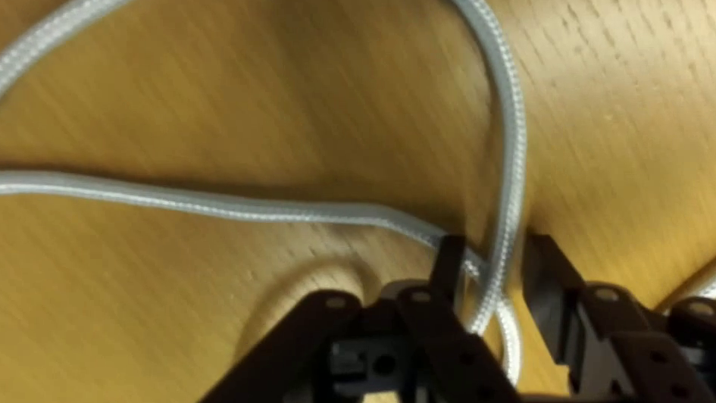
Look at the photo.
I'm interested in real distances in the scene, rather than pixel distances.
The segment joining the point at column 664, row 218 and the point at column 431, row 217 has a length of 0.07 meters.
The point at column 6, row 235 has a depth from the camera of 0.17 meters.
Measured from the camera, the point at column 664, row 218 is 0.16 meters away.
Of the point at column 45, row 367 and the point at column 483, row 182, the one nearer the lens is the point at column 483, row 182.
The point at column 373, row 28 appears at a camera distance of 0.15 meters.
